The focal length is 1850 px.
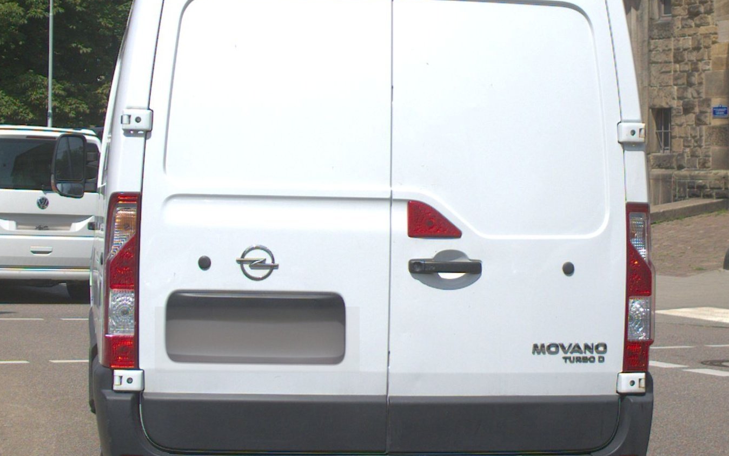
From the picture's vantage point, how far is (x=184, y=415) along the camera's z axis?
6.22 metres

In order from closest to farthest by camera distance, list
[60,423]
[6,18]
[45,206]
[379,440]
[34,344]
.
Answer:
[379,440] → [60,423] → [34,344] → [45,206] → [6,18]

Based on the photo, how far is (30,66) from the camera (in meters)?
53.2

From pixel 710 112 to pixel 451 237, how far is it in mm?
29192

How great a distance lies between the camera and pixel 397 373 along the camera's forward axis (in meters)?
6.29

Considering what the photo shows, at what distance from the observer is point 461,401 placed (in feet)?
20.7

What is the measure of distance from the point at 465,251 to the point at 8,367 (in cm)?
745

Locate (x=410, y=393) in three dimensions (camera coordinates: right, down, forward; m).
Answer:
(0.16, 0.55, 6.28)

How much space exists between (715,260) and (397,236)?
22407 millimetres

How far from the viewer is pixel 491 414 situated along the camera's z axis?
6351mm

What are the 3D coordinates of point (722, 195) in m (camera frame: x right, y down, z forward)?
(6.63, -0.59, 34.31)

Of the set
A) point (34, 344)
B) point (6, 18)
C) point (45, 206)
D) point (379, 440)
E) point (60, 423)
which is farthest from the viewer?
point (6, 18)

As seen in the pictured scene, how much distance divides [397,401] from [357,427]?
0.18 meters

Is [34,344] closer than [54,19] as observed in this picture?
Yes

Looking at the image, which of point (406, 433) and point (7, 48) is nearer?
point (406, 433)

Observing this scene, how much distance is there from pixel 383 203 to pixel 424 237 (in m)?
0.19

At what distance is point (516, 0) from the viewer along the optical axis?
6417 mm

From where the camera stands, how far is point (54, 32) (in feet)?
174

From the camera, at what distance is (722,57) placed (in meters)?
34.4

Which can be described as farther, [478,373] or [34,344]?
[34,344]

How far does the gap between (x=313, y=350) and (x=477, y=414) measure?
1.97 ft

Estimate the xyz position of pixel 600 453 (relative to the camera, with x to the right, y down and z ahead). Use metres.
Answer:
(0.80, 0.76, 6.31)

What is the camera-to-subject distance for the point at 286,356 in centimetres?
632
